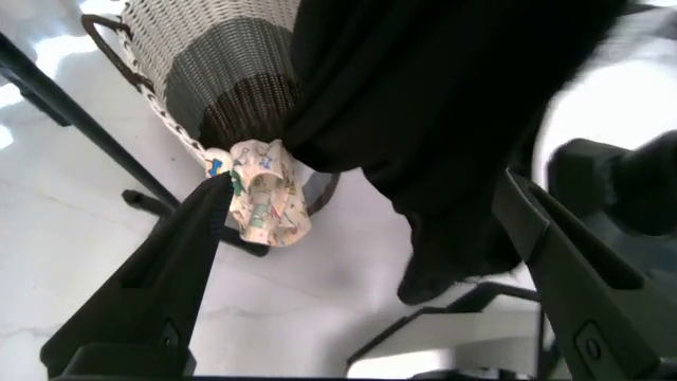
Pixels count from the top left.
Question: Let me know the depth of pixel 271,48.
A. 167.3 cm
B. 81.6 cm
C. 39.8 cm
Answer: B

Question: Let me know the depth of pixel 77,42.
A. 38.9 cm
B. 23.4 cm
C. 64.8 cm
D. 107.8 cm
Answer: D

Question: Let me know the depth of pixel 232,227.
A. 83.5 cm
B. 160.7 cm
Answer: A

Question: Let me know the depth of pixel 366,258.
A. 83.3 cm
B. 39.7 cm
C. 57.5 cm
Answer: A

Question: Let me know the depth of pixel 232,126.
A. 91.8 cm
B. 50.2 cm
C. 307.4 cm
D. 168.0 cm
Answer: A

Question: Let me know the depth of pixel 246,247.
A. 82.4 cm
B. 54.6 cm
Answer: A

